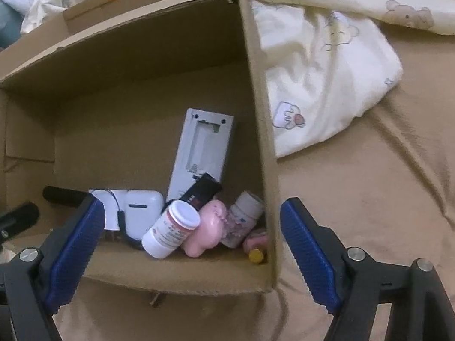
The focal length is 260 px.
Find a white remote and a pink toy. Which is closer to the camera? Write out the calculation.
White remote: at (200, 151), depth ≈ 23.4 cm
Pink toy: at (211, 228), depth ≈ 19.0 cm
Depths: 19.0 < 23.4
Closer: pink toy
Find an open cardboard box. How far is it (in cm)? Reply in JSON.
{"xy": [127, 48], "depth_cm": 21.7}
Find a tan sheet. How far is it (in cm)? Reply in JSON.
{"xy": [410, 199], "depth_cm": 16.8}
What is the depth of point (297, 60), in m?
0.252
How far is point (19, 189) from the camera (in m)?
0.261
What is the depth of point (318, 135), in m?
0.218
